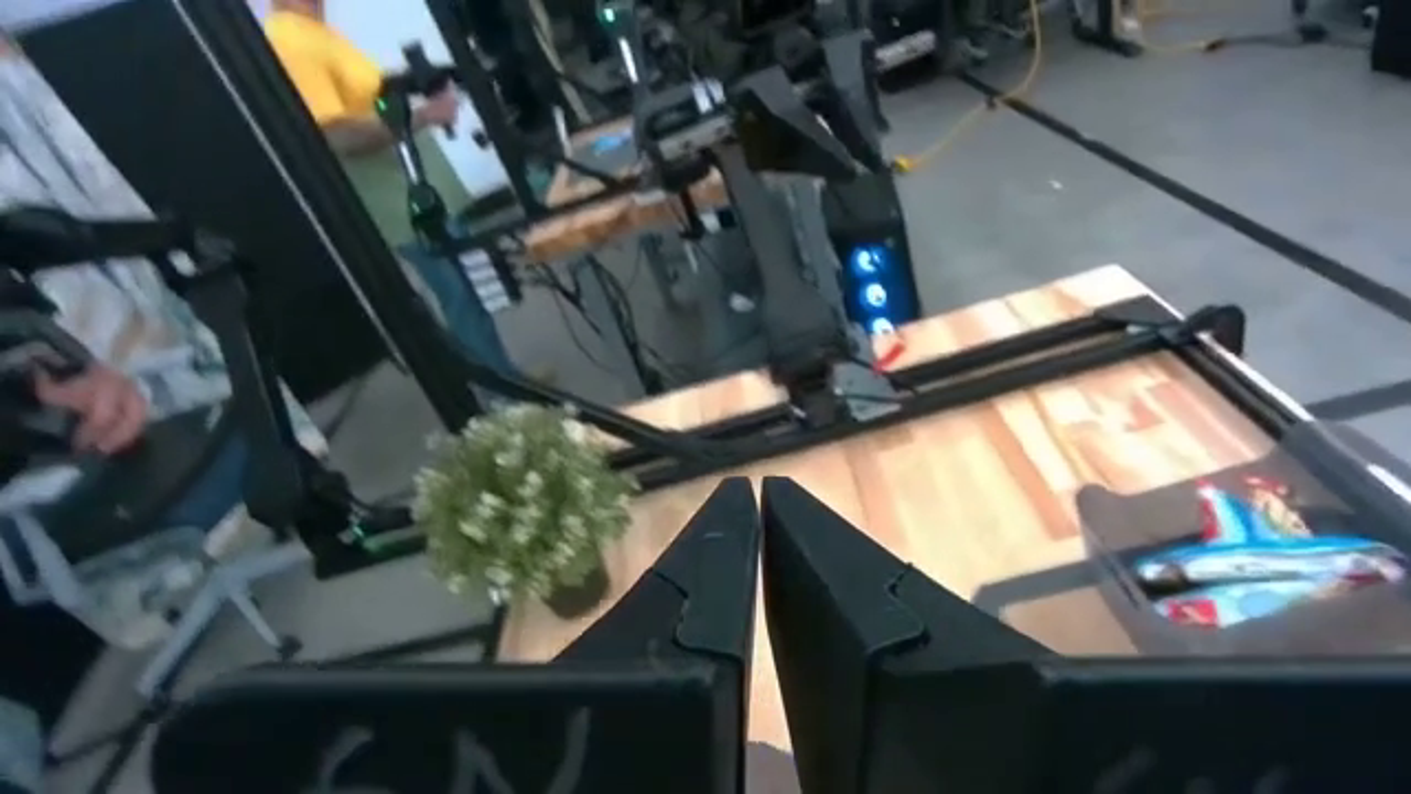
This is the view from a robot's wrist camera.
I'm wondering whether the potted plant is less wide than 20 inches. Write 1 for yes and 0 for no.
1

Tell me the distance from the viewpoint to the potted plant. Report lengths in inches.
Approx. 22.5 inches

